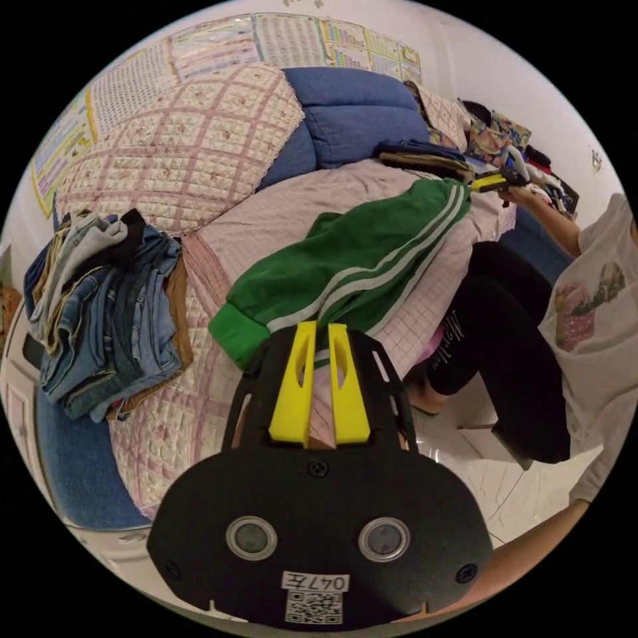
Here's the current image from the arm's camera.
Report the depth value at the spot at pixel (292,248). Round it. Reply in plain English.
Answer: From the look of it, the spot at pixel (292,248) is 71 centimetres from the camera.
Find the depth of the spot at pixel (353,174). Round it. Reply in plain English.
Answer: Along the camera's viewing axis, the spot at pixel (353,174) is 123 centimetres out.
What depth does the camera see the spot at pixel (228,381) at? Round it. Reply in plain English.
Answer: The spot at pixel (228,381) sits 61 centimetres from the camera.
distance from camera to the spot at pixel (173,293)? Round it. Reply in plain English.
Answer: From where the picture was taken, the spot at pixel (173,293) is about 80 centimetres away.
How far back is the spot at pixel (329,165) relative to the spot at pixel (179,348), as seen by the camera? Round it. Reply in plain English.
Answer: The camera's distance to the spot at pixel (329,165) is greater than its distance to the spot at pixel (179,348) by 68 centimetres.
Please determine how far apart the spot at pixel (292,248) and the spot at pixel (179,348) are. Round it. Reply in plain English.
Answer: The Euclidean distance from the spot at pixel (292,248) to the spot at pixel (179,348) measures 64 centimetres.
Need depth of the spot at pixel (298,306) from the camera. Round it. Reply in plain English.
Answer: The depth of the spot at pixel (298,306) is 53 centimetres.
